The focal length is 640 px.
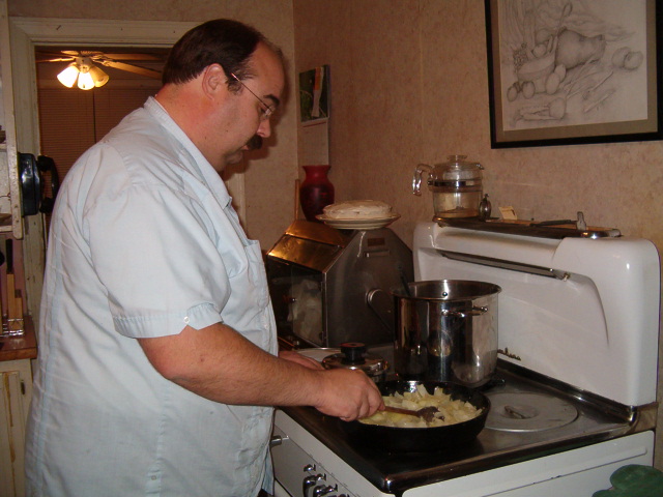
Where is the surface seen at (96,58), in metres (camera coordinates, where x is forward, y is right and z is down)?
(4.38, -1.62, -1.31)

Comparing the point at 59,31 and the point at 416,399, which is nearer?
the point at 416,399

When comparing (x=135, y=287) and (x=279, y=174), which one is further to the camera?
(x=279, y=174)

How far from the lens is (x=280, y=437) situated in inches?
57.4

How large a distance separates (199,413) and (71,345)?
0.80 ft

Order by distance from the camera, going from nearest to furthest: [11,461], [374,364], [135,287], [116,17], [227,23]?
1. [135,287]
2. [227,23]
3. [374,364]
4. [11,461]
5. [116,17]

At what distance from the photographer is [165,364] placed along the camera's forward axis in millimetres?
931

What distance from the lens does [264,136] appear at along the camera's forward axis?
130cm

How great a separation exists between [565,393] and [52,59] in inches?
176

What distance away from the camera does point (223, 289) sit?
3.34ft

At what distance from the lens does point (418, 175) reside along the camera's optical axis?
1853mm

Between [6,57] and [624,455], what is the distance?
2340 millimetres

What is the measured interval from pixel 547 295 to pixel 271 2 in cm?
216

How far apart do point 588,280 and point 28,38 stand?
2.43 m

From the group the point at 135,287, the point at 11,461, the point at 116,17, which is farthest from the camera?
the point at 116,17

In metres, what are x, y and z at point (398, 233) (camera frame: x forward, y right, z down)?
(2.19, 0.23, -0.05)

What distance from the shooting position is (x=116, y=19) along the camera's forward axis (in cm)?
274

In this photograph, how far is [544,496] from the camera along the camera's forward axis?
1.11 m

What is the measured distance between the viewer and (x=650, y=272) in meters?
1.16

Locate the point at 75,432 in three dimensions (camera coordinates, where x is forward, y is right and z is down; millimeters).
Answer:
(1070, -432, 310)

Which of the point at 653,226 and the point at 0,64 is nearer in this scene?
the point at 653,226

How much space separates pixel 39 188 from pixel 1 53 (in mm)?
533

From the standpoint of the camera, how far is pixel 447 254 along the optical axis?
1692 mm
